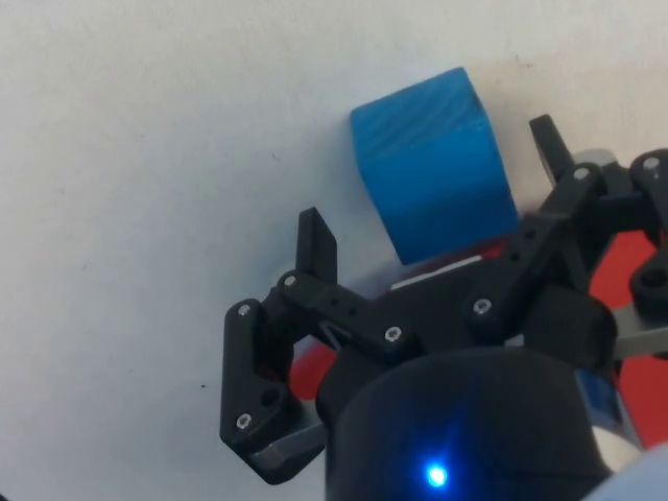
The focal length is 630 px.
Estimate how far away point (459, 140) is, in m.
0.220
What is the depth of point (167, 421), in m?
0.386
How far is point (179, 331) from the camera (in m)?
0.341
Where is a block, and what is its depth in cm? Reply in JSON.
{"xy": [435, 161], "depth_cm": 22.5}
